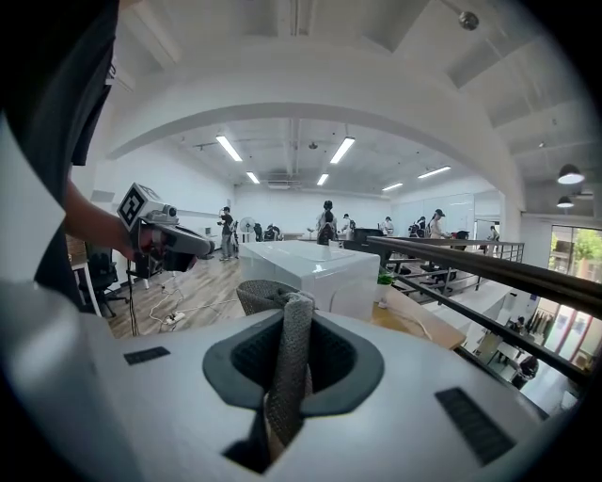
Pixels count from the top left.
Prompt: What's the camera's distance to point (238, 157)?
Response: Roughly 10.5 feet

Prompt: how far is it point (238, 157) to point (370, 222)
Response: Roughly 18.7 feet

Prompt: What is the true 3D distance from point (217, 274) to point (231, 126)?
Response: Roughly 11.3 feet

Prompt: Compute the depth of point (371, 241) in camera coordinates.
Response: Roughly 3.9 feet

